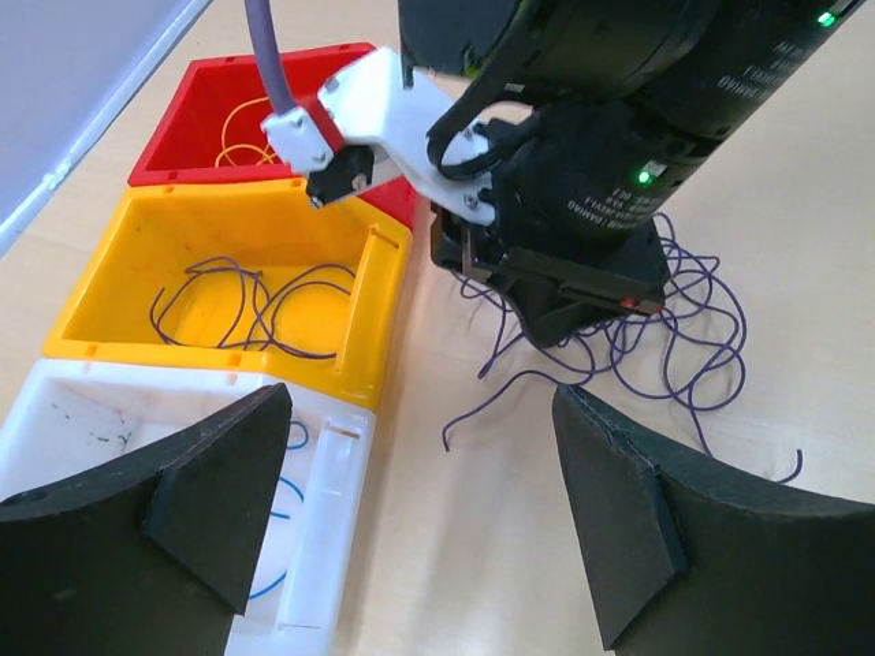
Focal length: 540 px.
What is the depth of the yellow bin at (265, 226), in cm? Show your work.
Real size ≈ 18.1 cm
Edges: (95, 255), (397, 304)
Size in pixels = √((397 - 95)² + (304 - 255)²) = 306 px
Distance from the camera = focal length × real size / size in pixels = 540 × 18.1 / 306 = 31.9 cm
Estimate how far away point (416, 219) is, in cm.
37.8
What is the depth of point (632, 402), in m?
0.292
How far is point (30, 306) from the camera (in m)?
0.418
